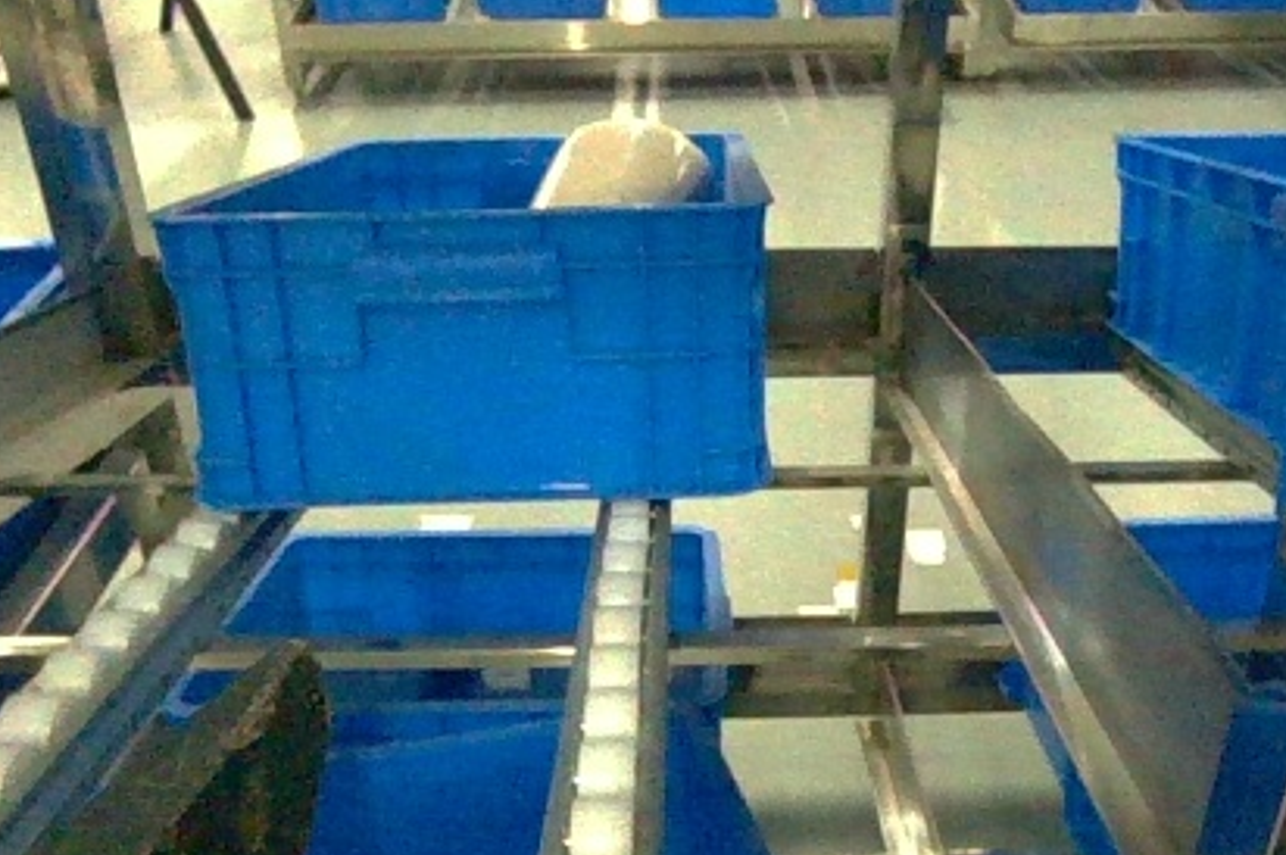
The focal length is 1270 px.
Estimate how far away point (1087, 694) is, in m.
0.567
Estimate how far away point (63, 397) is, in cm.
95.6
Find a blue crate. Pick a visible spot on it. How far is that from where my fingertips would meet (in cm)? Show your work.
Where the fingertips would meet: at (854, 698), depth ≈ 10.0 cm
Blue crate: at (401, 335), depth ≈ 65.3 cm
Forward = object depth - fingertip depth = 65.3 - 10.0 = 55.3 cm
Right of the fingertips ≈ -18.5 cm
Down from the fingertips ≈ -6.2 cm
Total distance = sqrt(forward^2 + right^2 + down^2) = sqrt(55.3^2 + (-18.5)^2 + (-6.2)^2) = 58.6 cm
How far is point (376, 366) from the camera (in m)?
0.658
